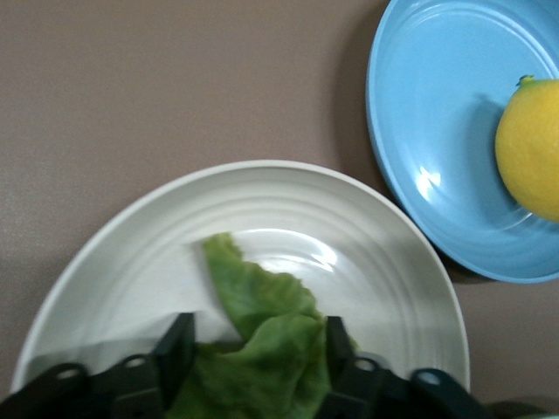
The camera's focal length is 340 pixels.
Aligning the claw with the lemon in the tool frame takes 0.145 m right and 0.095 m up.
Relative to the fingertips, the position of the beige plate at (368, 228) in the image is higher.
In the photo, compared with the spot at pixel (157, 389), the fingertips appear higher.
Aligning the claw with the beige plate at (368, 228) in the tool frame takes 0.052 m right and 0.054 m up.
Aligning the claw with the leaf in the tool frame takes 0.002 m right and 0.025 m up.
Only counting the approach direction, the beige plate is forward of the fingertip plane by 0.007 m.
